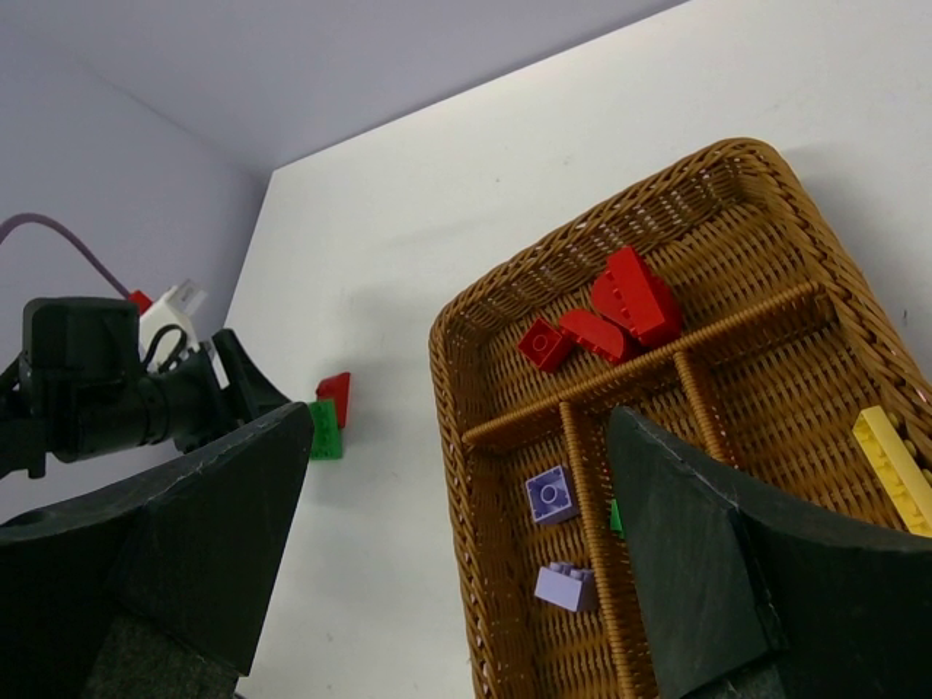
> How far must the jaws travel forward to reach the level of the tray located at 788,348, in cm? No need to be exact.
15 centimetres
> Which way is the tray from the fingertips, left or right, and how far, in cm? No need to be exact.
right 20 centimetres
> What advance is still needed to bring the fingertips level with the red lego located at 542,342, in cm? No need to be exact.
21 centimetres
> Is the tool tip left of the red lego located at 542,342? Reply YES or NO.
YES
